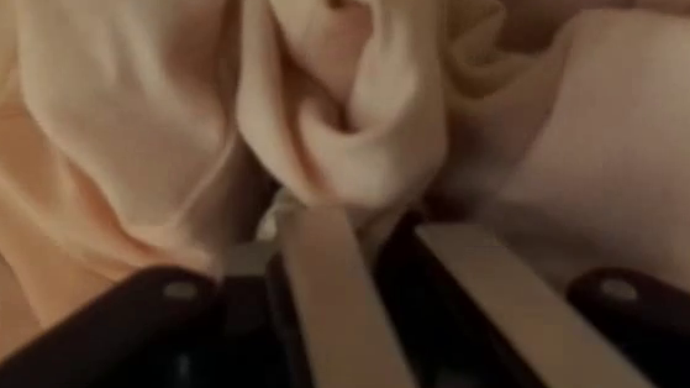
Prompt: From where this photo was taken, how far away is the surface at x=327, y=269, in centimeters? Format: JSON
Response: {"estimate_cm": 11.6}

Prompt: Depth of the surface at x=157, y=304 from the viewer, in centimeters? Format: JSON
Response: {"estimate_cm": 11.0}

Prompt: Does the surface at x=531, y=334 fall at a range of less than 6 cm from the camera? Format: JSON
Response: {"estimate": false}

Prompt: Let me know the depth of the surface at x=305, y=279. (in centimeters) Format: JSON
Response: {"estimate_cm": 11.4}

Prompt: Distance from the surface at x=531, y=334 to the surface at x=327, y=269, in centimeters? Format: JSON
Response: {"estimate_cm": 2.5}

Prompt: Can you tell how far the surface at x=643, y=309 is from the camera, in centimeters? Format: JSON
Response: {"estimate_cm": 11.4}

